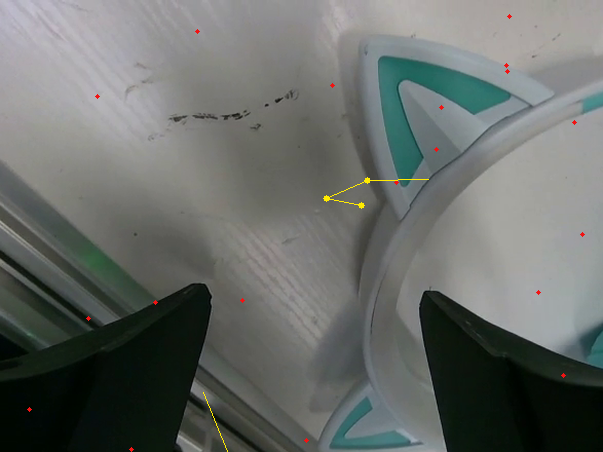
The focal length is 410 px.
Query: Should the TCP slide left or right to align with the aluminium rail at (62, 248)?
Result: My answer: left.
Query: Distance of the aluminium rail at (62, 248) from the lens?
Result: That's 0.144 metres.
